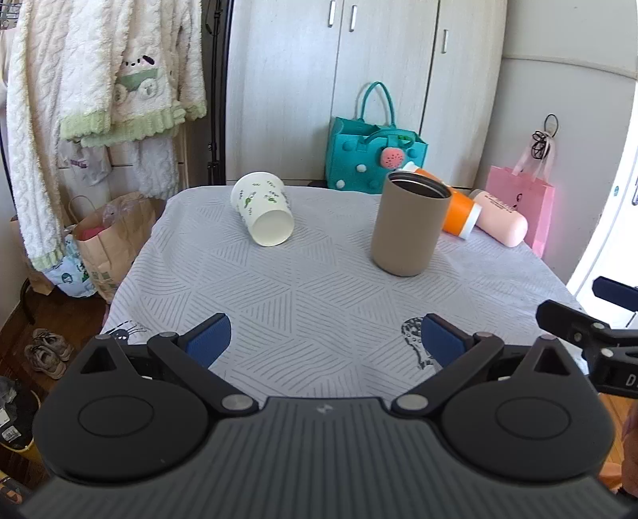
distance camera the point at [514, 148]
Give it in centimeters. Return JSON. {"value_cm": 93.6}
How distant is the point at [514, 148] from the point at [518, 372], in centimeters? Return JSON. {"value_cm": 118.8}
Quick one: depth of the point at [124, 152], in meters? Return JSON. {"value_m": 0.942}
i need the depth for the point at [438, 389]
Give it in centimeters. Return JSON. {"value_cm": 6.3}
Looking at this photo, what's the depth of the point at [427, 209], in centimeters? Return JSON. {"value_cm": 27.5}
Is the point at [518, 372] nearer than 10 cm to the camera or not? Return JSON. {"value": true}
